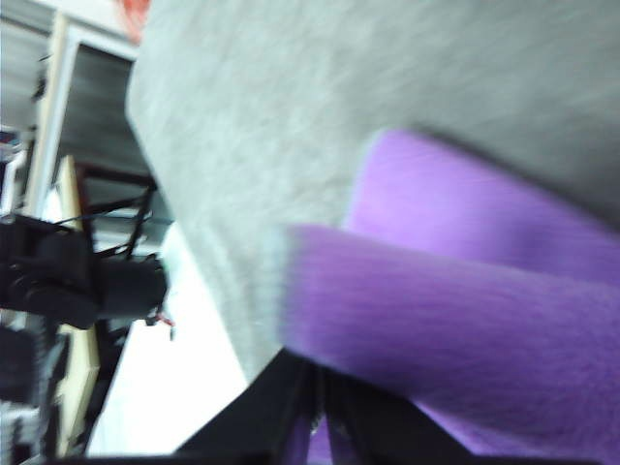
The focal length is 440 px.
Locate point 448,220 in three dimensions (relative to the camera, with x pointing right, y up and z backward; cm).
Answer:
(4.8, 0.4, -16.2)

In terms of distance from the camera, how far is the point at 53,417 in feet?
2.959

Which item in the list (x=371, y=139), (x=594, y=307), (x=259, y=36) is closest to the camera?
(x=594, y=307)

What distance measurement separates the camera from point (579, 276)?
0.128 m

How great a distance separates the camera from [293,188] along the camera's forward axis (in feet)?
0.927

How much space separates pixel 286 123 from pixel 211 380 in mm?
205

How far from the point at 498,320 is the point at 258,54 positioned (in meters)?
0.315

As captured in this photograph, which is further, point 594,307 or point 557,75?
point 557,75

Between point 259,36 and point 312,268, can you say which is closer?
point 312,268

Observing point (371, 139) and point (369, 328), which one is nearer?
point (369, 328)

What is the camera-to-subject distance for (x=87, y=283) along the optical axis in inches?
16.36

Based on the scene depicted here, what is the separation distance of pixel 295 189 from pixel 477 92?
0.428ft

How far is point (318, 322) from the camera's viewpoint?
0.081 m

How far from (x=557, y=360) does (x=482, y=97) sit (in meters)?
0.123

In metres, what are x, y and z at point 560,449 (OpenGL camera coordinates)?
(0.049, -0.044, -0.089)

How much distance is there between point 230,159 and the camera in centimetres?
36.5

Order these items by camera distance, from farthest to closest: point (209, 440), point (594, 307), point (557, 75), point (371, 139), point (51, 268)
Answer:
point (51, 268), point (371, 139), point (557, 75), point (594, 307), point (209, 440)

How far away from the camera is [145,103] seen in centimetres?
60.2

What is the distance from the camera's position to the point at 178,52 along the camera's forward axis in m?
0.509

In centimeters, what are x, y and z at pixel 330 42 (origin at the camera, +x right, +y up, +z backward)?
(0.8, 11.5, -26.8)

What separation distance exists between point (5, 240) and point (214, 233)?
19.7cm

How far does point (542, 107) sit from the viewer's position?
15.7 cm

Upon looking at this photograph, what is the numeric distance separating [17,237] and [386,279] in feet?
1.421
